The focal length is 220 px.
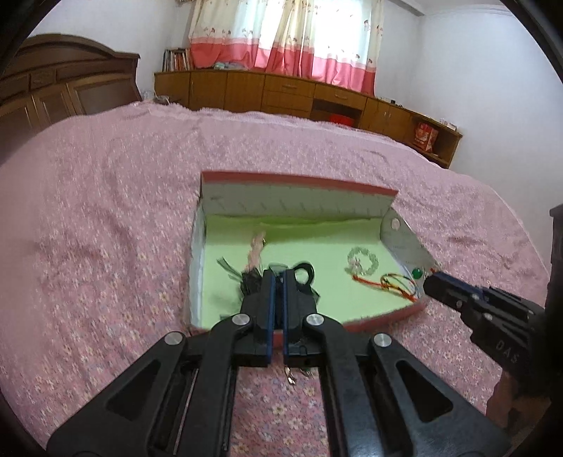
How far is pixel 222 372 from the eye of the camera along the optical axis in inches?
2.01

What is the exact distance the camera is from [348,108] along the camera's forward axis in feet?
6.698

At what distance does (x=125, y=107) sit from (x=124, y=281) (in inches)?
39.03

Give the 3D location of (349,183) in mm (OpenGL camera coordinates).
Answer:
(91, 52, -263)

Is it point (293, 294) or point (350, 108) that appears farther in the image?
point (350, 108)

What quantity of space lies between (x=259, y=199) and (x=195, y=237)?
94 millimetres

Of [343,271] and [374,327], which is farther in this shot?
[343,271]

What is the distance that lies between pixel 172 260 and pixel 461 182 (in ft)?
2.619

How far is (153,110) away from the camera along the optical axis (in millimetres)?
831

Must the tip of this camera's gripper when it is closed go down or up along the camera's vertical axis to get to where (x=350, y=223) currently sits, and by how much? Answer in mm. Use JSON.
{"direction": "up", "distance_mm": 36}

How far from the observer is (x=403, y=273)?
0.263 metres

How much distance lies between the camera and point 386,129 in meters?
2.003

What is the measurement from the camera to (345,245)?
0.942ft

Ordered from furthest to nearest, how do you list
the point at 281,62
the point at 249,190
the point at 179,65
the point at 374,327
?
the point at 281,62 → the point at 179,65 → the point at 249,190 → the point at 374,327

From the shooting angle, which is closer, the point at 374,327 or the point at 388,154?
the point at 374,327

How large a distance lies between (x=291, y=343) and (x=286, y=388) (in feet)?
0.388

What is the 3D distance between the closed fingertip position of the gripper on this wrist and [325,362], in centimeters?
7.3

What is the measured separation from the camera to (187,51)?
1.562 meters

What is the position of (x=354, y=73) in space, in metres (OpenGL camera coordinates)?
(0.901, 1.771, -1.960)

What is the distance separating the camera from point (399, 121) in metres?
1.865

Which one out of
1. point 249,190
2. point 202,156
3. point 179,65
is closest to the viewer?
point 249,190

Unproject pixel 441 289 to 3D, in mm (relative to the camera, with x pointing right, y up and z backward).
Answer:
(125, -50, -125)

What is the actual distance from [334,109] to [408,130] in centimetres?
84.4

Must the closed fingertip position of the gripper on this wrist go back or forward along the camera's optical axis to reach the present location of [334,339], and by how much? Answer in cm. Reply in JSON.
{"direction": "back", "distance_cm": 6.4}

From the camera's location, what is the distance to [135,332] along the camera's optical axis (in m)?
0.147

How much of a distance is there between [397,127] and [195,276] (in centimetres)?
244.5

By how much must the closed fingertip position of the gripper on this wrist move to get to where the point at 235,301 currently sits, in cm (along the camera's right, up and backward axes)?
(-4.1, -4.0, -6.8)
